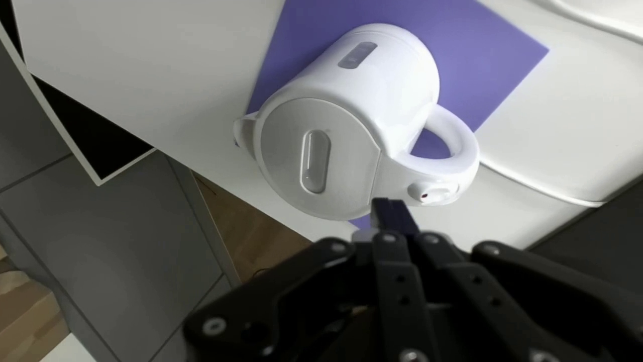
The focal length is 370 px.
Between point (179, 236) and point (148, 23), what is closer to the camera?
point (148, 23)

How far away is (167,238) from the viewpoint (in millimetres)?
1722

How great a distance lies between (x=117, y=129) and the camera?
125.4 cm

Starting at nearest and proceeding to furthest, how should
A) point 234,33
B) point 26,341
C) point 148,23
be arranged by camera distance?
point 234,33 < point 148,23 < point 26,341

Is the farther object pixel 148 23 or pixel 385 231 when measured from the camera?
pixel 148 23

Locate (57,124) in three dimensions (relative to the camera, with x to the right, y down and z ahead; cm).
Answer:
(-80.6, -17.7, 111.7)

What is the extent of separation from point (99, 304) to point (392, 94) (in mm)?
1553

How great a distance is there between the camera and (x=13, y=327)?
3.584 ft

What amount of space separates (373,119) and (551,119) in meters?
0.232

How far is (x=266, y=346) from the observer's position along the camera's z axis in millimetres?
86

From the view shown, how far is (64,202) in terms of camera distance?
4.248 ft

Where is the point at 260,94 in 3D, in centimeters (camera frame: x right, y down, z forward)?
(-8.6, -12.0, 50.4)

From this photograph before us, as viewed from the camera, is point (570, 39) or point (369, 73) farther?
point (570, 39)

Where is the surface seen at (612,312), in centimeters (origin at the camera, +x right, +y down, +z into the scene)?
(7.2, 3.3, 9.2)

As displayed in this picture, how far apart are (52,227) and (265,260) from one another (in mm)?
1034

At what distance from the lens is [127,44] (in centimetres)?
54.9

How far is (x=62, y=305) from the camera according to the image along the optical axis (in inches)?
51.60

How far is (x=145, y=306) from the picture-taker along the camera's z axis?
5.333ft

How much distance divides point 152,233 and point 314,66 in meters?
1.572

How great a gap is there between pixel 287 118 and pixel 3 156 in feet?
4.190

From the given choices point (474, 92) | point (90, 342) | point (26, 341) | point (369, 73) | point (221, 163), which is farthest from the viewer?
point (90, 342)

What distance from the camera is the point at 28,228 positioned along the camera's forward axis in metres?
1.197

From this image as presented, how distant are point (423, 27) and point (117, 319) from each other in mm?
1625
